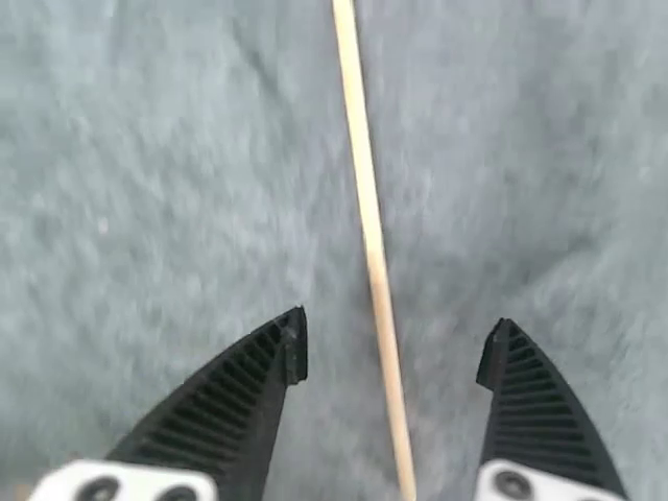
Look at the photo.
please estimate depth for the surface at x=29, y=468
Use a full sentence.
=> Along the camera's viewing axis, the surface at x=29, y=468 is 153 millimetres out.
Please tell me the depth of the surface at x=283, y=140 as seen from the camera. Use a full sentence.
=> The surface at x=283, y=140 has a depth from the camera of 148 millimetres.
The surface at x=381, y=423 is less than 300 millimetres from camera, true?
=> yes
